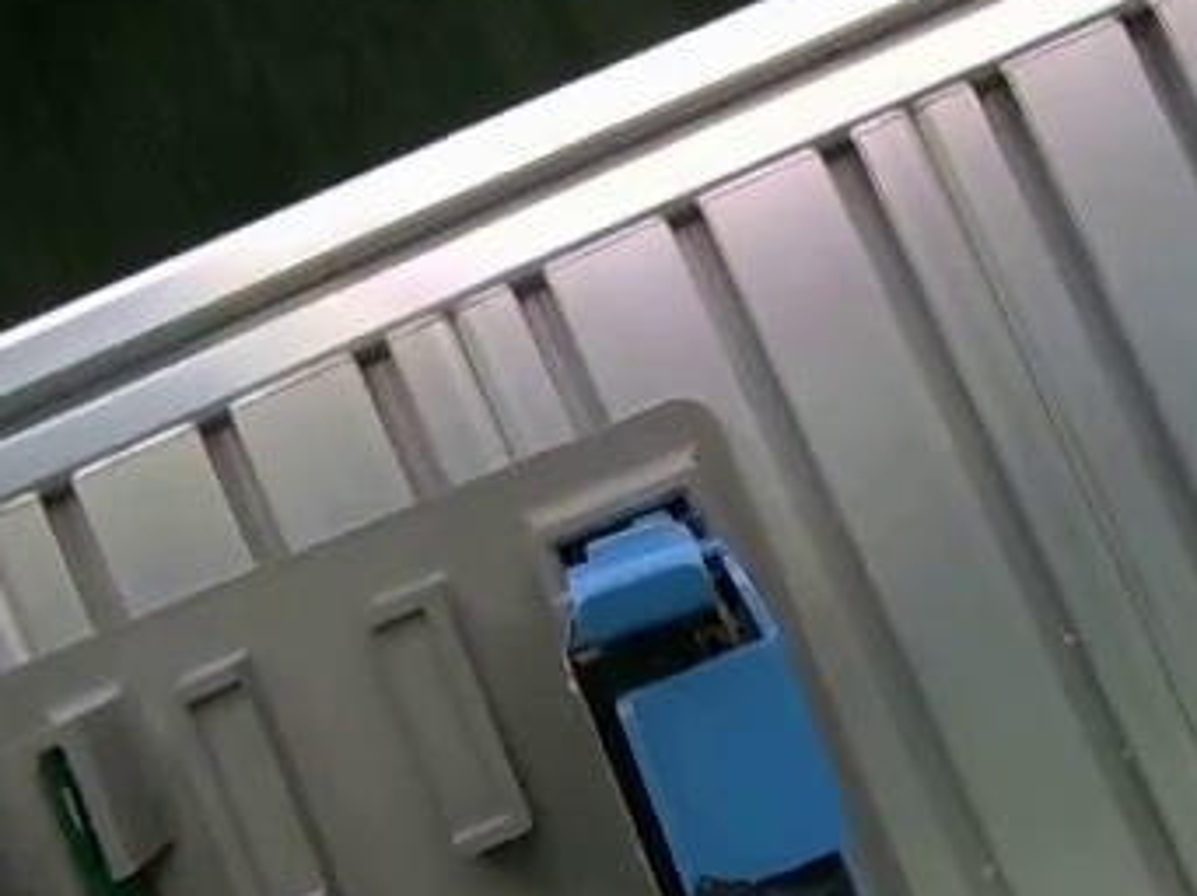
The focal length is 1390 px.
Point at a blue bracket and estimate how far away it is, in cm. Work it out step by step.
Position in the image: (729, 757)
Opposite edges: (622, 530), (786, 870)
Size in pixels = sqrt((786 - 622)^2 + (870 - 530)^2) = 377 px
True size: about 4.4 cm
Distance = focal length * true size / size in pixels = 1390 * 4.4 / 377 = 16.2 cm
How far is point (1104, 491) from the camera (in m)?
0.327
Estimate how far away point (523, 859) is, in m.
0.309
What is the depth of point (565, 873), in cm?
30.9
